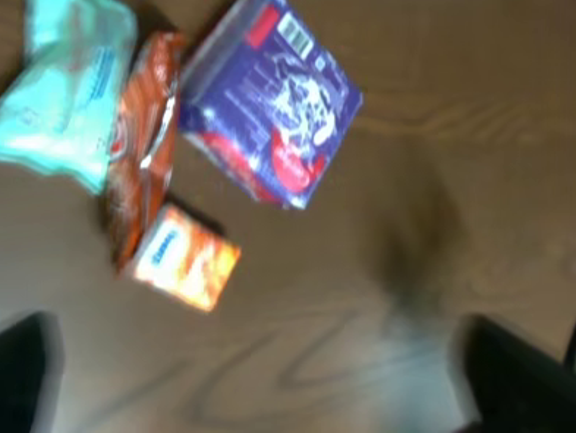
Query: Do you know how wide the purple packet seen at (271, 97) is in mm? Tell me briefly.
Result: The purple packet seen at (271, 97): about 133 mm.
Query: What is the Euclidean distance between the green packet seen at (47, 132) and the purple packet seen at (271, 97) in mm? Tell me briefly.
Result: My estimate is 150 mm.
